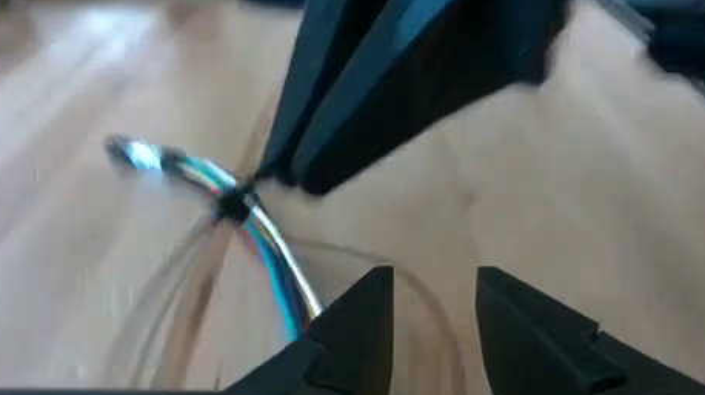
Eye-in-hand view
Prompt: I'd like the distance from the camera to the spot at pixel (347,355).
Response: About 6.6cm

Prompt: Is the spot at pixel (536,183) at a shallower depth than the spot at pixel (216,311)? Write 1 for yes and 0 for no.
Response: 0

Prompt: Going by depth from the camera, is the spot at pixel (633,228) the nearer one relative to the spot at pixel (304,345)? Write 1 for yes and 0 for no.
Response: 0

Prompt: Tell me if the spot at pixel (147,274) is beyond 9cm from the camera. Write 1 for yes and 0 for no.
Response: 1

Prompt: Tell me how far it is between the spot at pixel (536,183) and the spot at pixel (347,355).
Response: About 16.8cm

